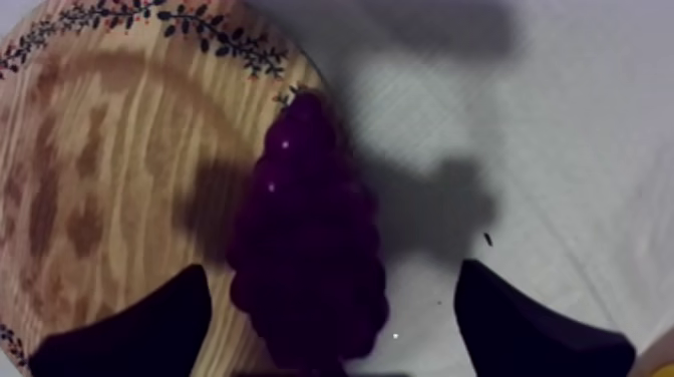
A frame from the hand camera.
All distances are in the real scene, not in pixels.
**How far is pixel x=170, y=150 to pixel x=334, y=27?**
4.0 inches

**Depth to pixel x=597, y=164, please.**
7.4 inches

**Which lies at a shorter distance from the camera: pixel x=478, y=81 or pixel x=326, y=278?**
pixel x=326, y=278

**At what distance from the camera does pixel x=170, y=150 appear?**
7.1 inches

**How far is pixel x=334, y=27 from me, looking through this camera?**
7.0 inches

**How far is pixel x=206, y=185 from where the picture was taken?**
7.2 inches

